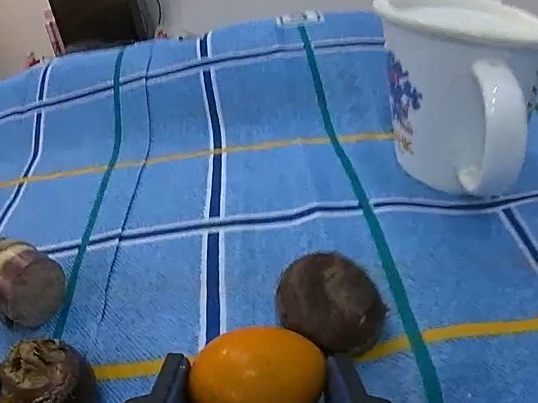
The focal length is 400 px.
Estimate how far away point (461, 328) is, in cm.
13.9
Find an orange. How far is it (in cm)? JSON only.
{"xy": [255, 381], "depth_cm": 10.3}
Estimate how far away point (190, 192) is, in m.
0.227
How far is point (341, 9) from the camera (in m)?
1.040
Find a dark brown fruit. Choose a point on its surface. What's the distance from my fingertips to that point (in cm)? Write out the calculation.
Where the fingertips would meet: pixel (258, 372), depth ≈ 12.9 cm
Dark brown fruit: pixel (328, 299), depth ≈ 13.3 cm
Forward = object depth - fingertip depth = 13.3 - 12.9 = 0.4 cm
Right of the fingertips ≈ 2.3 cm
Down from the fingertips ≈ -2.4 cm
Distance = √(forward² + right² + down²) = √(0.4² + 2.3² + (-2.4)²) = 3.3 cm
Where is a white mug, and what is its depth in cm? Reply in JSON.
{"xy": [466, 59], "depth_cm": 14.0}
